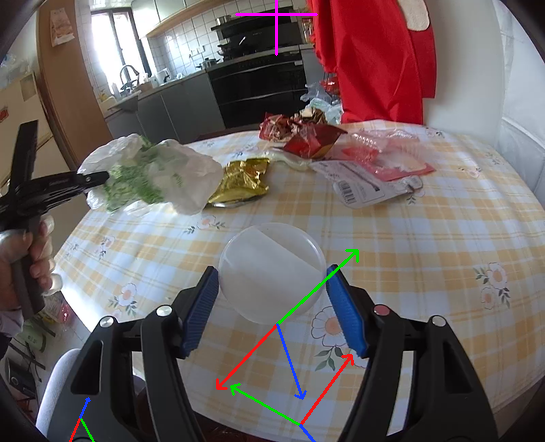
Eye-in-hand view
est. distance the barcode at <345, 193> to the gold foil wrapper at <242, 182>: 0.162 m
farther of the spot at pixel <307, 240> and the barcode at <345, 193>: The barcode at <345, 193>
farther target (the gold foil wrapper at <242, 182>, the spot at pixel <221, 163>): The spot at pixel <221, 163>
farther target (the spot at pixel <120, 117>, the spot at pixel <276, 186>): The spot at pixel <120, 117>
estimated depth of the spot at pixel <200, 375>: 0.144 m
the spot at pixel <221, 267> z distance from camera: 0.126 m
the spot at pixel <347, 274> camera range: 0.196 m
